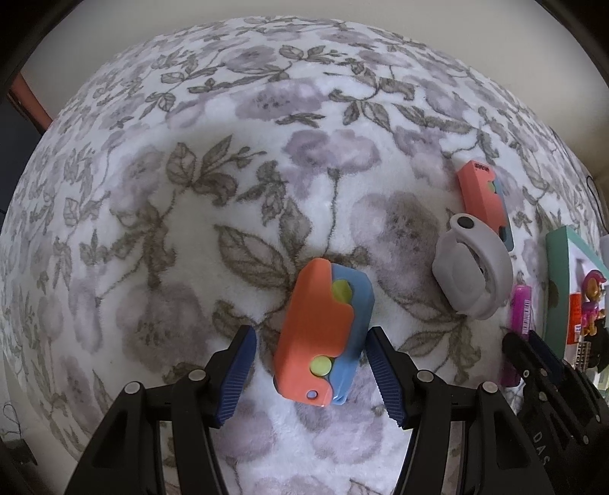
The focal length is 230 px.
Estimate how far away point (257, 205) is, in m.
0.137
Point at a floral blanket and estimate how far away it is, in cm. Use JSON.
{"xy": [223, 155], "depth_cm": 14.4}
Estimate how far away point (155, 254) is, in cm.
12.9
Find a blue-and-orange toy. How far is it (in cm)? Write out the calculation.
Location: (322, 339)
Opposite edges: (284, 322), (364, 345)
Size in the image = √((364 - 284)² + (345 - 322)²) = 83 px
Actual size ≈ 4.1 cm
Depth = focal length · actual size / size in the image = 230 · 4.1 / 83 = 11.4 cm
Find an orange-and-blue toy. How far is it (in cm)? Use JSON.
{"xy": [480, 186], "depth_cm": 12.6}
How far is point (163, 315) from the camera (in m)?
0.121
